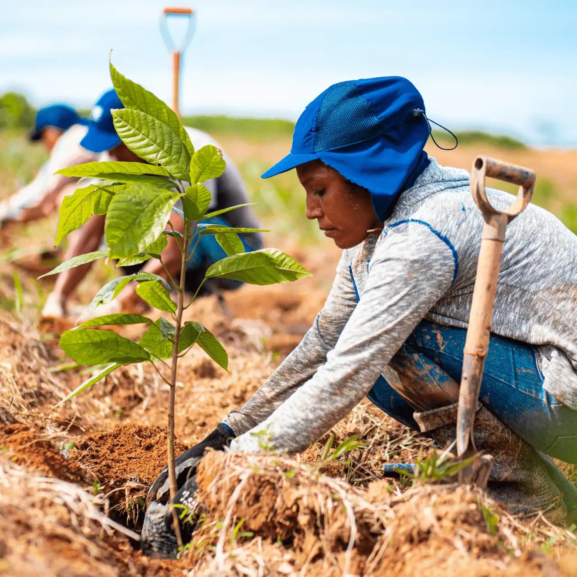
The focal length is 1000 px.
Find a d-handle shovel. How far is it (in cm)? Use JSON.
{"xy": [484, 304], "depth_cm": 156.3}
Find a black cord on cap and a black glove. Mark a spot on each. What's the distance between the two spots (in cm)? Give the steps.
Black cord on cap: at (430, 131), depth ~ 170.5 cm
Black glove: at (189, 463), depth ~ 172.7 cm
Difference across the image ~ 70.3 cm
Depth difference = 172.7 - 170.5 = 2.2 cm
Straight-line distance = sqrt(difference across the image**2 + depth difference**2) = sqrt(70.3**2 + 2.2**2) = 70.3 cm
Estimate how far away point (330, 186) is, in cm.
168.6
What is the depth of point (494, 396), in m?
1.765
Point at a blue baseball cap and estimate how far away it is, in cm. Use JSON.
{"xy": [364, 136], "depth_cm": 165.2}
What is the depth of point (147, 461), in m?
1.902
